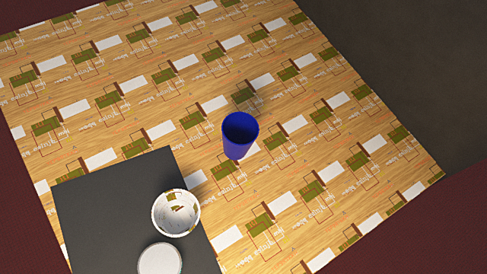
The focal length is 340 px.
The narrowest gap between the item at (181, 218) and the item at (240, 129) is 12.9 centimetres.
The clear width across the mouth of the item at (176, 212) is 8.8 centimetres.
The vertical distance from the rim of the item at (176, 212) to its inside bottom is 6.8 centimetres.
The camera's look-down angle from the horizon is 63 degrees.
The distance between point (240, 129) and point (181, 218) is 24.0 centimetres.
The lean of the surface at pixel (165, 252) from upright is 90 degrees.
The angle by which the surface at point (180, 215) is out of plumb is 90 degrees.
